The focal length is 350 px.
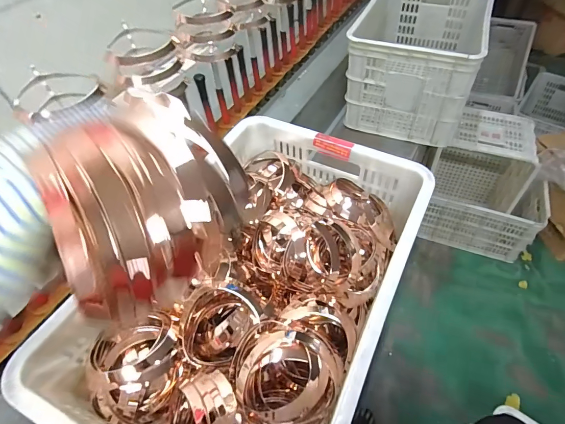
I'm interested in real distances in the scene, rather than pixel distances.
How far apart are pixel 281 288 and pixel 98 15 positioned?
2.764 ft

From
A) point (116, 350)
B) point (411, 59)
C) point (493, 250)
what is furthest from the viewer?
point (493, 250)

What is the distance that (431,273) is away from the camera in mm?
1577

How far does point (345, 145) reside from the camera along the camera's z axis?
59.5cm

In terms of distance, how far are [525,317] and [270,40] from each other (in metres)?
1.355

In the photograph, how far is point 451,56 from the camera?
0.811m

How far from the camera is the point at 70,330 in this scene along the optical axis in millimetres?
438

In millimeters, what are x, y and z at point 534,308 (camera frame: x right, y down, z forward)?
(994, 381, 1276)

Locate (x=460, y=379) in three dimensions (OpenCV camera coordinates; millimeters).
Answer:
(640, 602, 1176)

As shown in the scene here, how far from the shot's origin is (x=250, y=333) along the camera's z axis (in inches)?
17.38

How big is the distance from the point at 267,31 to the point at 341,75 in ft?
0.837

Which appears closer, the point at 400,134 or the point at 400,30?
the point at 400,134

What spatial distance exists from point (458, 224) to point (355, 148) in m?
1.104

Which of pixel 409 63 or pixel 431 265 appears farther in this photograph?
pixel 431 265

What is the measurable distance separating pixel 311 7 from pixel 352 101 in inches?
11.95

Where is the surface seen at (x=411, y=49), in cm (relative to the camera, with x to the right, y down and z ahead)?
(32.6, -40.5, 85.0)

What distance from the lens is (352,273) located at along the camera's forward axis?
47.1 cm

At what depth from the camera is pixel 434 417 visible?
113.0 cm

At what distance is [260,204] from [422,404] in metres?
1.057

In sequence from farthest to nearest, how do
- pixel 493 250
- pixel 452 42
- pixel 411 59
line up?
pixel 493 250 → pixel 452 42 → pixel 411 59

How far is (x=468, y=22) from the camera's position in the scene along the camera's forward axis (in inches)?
45.21

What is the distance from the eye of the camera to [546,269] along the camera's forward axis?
4.811ft

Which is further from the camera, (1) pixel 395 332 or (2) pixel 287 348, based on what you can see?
(1) pixel 395 332
